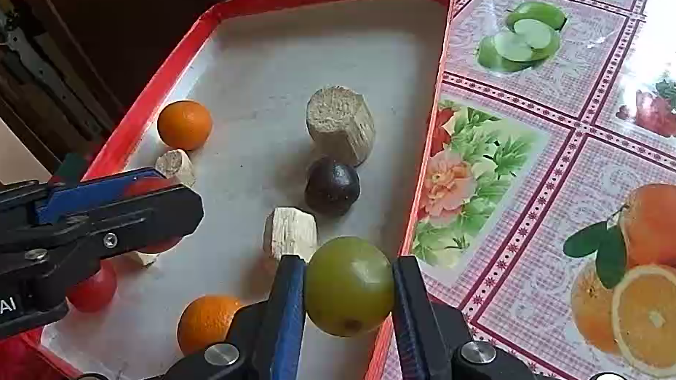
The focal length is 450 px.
Input: which direction does the small orange located at (185, 123) need to be dragged to reach the beige chunk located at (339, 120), right or left?
(A) right
(B) left
Output: A
Input: Judging by the photo, is the small orange located at (185, 123) more to the left or more to the right than the dark fruit located at (331, 189)?
(A) left
(B) right
Output: A
Input: Destination is the dark fruit located at (331, 189). Moving the green fruit located at (347, 274) there: closer to the camera or farther from the camera?
(A) closer
(B) farther
Output: B
Input: left or right: which way does the small orange located at (185, 123) go to reach the green fruit located at (347, 274)?
(A) right
(B) left
Output: A
Input: i need to know: does the green fruit located at (347, 274) go farther from the camera or closer to the camera when it's moved to the beige chunk?
(A) closer
(B) farther
Output: B
